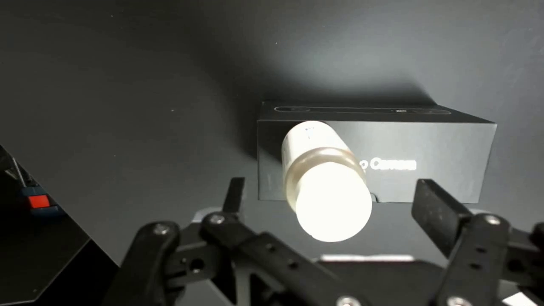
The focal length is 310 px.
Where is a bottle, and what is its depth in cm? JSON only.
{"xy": [327, 194], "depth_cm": 16.2}
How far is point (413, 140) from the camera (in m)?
0.263
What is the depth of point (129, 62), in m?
0.341
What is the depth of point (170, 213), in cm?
40.2
